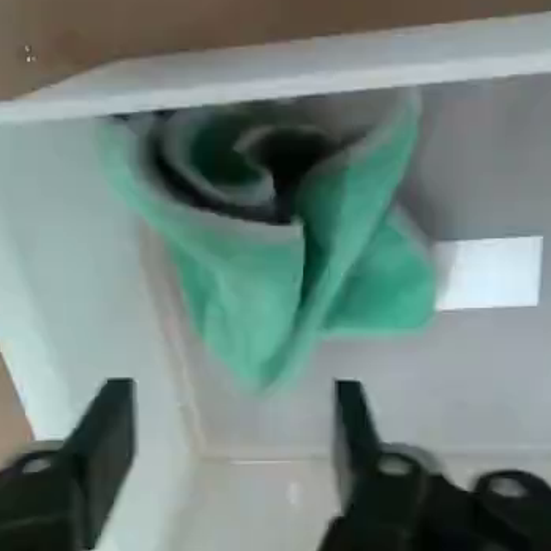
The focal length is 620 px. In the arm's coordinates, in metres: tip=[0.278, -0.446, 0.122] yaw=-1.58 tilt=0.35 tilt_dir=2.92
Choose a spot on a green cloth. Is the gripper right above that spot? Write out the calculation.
Green cloth: pixel (305, 250)
Where the gripper would land: (262, 266)
Offset right in the picture ≈ 0.014 m
Offset up in the picture ≈ -0.004 m
Picture right, in the arm's axes = (cos(yaw), sin(yaw)) = (cos(-1.58), sin(-1.58)) = (-0.009, -1.000)
Picture up, in the arm's axes = (-sin(yaw), cos(yaw)) = (1.000, -0.009)
Move = offset right × picture right + offset up × picture up = 0.014 × (-0.009, -1.000) + (-0.004) × (1.000, -0.009) = (-0.004, -0.014) m
Goal = tip + move = (0.278, -0.446) + (-0.004, -0.014) = (0.274, -0.460) m
Length of the move = √((-0.004)² + (-0.014)²) = 0.015 m
Lined up (within 0.02 m)? 0.015 < 0.02, so yes
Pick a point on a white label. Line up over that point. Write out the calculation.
White label: pixel (490, 273)
Where the gripper would land: (262, 266)
Offset right in the picture ≈ 0.095 m
Offset up in the picture ≈ -0.034 m
Picture right, in the arm's axes = (cos(yaw), sin(yaw)) = (cos(-1.58), sin(-1.58)) = (-0.009, -1.000)
Picture up, in the arm's axes = (-sin(yaw), cos(yaw)) = (1.000, -0.009)
Move = offset right × picture right + offset up × picture up = 0.095 × (-0.009, -1.000) + (-0.034) × (1.000, -0.009) = (-0.035, -0.095) m
Goal = tip + move = (0.278, -0.446) + (-0.035, -0.095) = (0.243, -0.541) m
Length of the move = √((-0.035)² + (-0.095)²) = 0.101 m
Lined up to begin with (within 0.02 m)? 0.101 ≥ 0.02, so no
